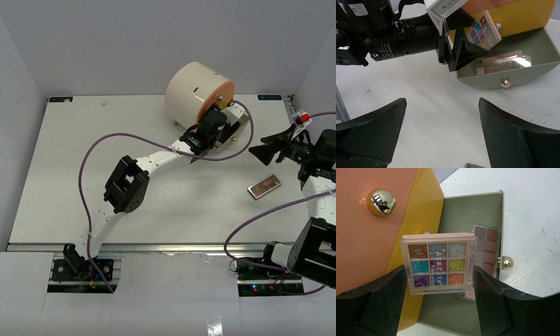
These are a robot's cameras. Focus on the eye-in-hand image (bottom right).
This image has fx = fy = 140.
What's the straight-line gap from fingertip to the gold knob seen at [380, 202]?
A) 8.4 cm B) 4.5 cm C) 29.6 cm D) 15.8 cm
A)
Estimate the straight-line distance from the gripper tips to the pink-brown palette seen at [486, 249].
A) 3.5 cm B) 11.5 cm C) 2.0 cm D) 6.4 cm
B)
